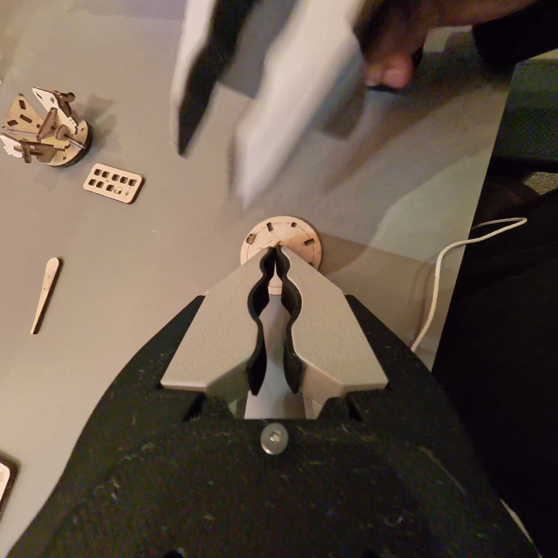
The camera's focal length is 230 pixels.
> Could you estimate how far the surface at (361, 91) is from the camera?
6.4 inches
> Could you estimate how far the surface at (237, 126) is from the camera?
7.2 inches
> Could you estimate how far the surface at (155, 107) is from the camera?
8.1 inches
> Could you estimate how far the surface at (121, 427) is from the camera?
2.2 inches
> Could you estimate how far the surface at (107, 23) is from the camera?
9.6 inches
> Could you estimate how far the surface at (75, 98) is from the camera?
9.0 inches
